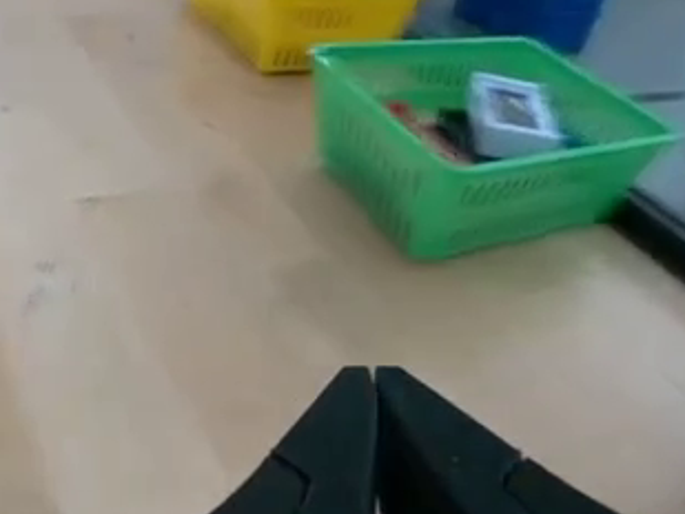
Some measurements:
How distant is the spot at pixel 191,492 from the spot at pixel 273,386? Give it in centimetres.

roughly 5 centimetres

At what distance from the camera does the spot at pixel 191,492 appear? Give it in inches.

roughly 8 inches

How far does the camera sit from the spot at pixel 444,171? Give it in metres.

roughly 0.28 metres

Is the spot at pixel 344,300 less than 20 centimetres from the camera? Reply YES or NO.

NO

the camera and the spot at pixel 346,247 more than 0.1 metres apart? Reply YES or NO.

YES

